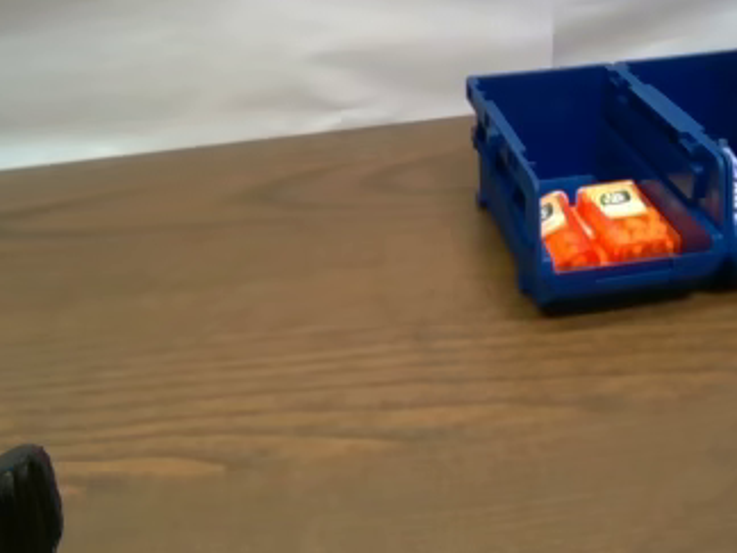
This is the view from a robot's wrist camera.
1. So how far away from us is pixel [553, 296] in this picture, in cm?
38.3
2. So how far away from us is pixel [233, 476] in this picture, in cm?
32.9
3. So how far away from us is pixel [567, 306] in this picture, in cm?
40.3
